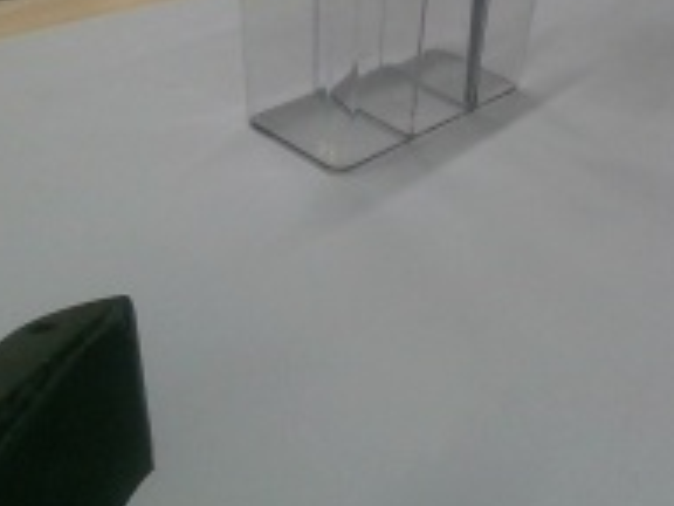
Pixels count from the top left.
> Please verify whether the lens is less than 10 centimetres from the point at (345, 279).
No
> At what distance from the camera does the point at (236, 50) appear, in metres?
0.39
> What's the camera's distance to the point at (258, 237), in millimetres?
275
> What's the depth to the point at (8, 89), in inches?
14
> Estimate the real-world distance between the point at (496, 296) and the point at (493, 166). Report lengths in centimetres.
8
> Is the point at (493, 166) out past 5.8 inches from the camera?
Yes
